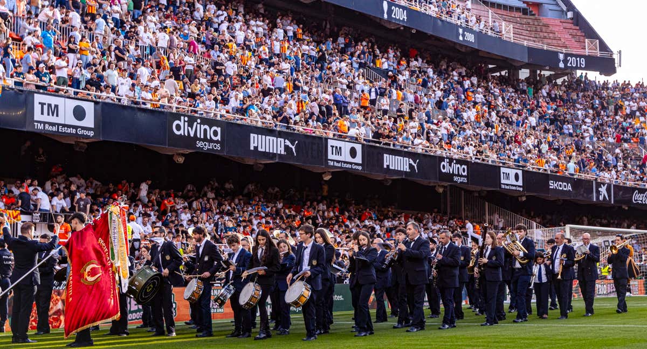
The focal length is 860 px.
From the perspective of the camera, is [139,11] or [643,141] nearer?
[139,11]

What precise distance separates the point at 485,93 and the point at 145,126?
24.3 m

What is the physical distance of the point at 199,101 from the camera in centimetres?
2655

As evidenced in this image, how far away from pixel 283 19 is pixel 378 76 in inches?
207

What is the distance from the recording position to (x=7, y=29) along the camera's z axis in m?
23.8

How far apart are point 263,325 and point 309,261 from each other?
1354 millimetres

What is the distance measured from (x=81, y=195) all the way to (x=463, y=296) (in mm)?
12479

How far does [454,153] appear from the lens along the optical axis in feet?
113

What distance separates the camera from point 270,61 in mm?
32188

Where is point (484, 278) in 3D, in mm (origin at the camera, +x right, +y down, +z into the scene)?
(3275, 2105, 17406)

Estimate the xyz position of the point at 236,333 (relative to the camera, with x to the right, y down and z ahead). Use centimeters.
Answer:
(-153, 282, 1516)

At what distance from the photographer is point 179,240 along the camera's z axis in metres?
22.8

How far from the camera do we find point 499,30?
46.9m

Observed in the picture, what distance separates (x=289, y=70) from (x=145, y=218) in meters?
10.2

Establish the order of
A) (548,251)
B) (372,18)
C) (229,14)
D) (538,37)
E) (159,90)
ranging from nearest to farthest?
(548,251) → (159,90) → (229,14) → (372,18) → (538,37)

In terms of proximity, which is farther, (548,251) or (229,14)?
(229,14)

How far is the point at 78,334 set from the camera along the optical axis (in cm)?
1289

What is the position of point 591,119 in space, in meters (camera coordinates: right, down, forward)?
(14.82, -3.05, 47.41)

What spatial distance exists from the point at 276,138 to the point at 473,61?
70.9 ft

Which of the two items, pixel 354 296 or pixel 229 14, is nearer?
pixel 354 296

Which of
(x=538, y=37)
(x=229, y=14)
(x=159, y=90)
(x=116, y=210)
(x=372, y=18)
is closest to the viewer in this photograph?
(x=116, y=210)

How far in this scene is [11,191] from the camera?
73.5 feet

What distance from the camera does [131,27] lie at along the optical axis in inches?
1098
